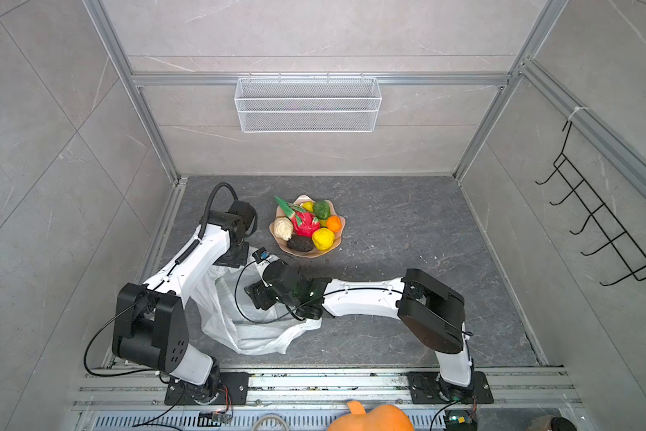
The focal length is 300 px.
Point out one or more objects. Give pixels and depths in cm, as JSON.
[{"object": "orange fruit", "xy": [334, 222], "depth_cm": 97.1}, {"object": "green avocado", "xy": [322, 207], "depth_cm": 98.8}, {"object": "pink scalloped bowl", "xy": [305, 198], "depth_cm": 106.7}, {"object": "black wire hook rack", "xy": [640, 266], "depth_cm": 59.4}, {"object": "orange pumpkin toy", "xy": [381, 417], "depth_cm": 65.1}, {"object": "white wire mesh basket", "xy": [260, 109], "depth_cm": 95.2}]
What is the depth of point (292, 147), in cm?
115.8
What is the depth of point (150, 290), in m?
0.46
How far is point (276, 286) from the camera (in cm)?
65.7
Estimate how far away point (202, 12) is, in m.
0.81
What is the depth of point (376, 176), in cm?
121.9
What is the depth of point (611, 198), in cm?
66.7
